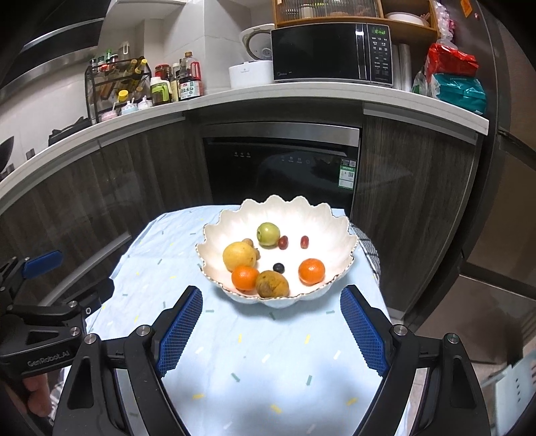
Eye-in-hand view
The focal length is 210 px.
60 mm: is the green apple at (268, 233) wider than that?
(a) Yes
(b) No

b

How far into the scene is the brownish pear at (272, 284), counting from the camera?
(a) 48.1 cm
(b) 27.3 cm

b

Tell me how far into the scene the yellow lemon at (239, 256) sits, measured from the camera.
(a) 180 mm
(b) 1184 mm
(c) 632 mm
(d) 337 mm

d

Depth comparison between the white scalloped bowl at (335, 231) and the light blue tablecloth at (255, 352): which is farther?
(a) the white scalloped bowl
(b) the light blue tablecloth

a

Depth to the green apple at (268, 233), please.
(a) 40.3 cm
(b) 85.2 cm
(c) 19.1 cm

a

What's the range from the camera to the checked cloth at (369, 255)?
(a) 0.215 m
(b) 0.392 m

b

